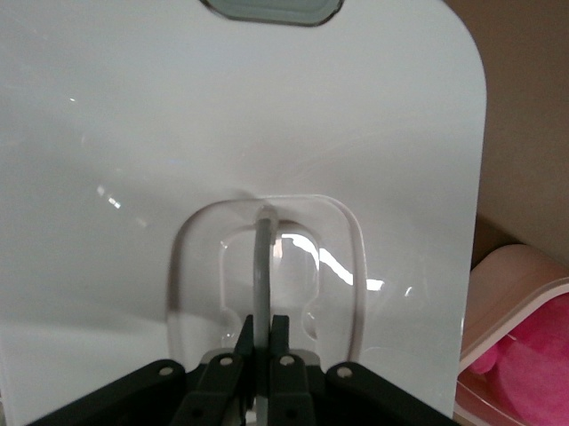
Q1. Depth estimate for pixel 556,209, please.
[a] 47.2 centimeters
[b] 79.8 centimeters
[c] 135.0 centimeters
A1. a

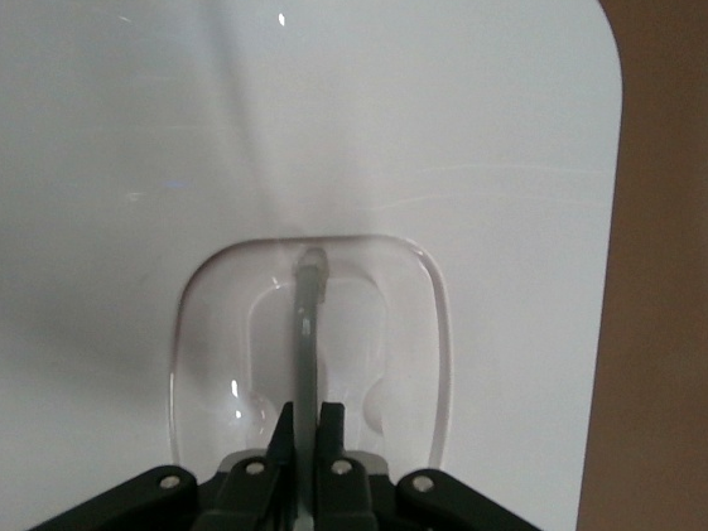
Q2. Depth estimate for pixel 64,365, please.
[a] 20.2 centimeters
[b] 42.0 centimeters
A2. a

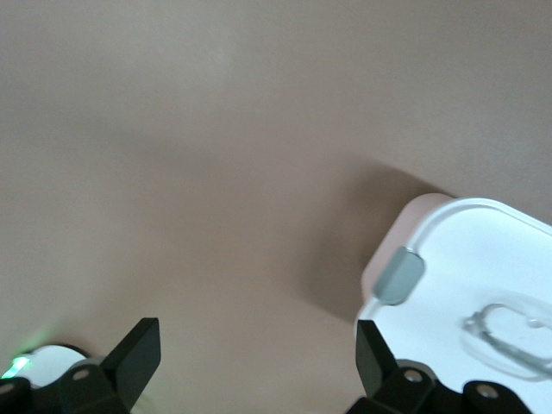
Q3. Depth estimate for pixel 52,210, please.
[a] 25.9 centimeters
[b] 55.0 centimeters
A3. b

